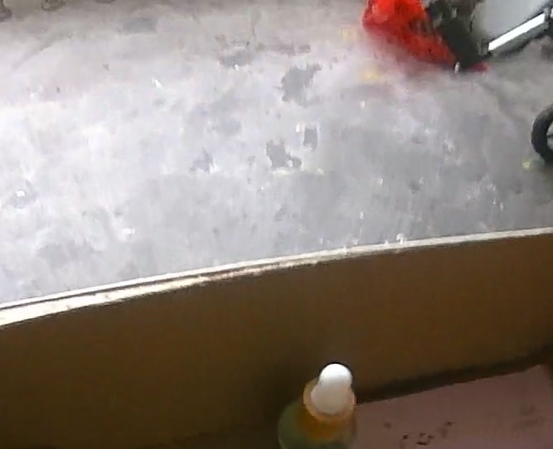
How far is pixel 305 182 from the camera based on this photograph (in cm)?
121.1

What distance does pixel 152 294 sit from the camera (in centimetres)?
21.5

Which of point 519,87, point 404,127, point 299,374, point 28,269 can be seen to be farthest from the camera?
point 519,87

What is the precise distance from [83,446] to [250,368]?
0.089 m

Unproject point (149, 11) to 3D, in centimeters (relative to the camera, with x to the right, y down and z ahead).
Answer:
(-35.4, -61.6, 165.6)

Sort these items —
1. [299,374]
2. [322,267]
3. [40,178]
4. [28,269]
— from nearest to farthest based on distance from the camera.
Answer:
[322,267]
[299,374]
[28,269]
[40,178]

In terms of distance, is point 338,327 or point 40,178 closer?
point 338,327

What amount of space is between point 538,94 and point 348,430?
1.526m

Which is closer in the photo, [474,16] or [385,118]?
[474,16]

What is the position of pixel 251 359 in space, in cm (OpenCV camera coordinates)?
(-1.1, 5.8, 26.1)

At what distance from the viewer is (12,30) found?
1.561 m

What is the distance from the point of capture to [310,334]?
0.260 m

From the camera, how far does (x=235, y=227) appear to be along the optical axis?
111.4cm

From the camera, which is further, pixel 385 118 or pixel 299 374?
pixel 385 118

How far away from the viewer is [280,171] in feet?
4.031

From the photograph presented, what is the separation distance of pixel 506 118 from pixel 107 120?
93.2 centimetres

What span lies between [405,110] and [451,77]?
0.765ft

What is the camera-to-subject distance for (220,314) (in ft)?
0.769

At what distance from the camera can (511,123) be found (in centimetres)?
142.9

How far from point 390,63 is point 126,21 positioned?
713 mm

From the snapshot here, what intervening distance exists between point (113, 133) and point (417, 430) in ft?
3.609

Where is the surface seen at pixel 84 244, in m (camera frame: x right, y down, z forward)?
(-0.338, 0.027, 1.055)

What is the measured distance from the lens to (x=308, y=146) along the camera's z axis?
1.291m
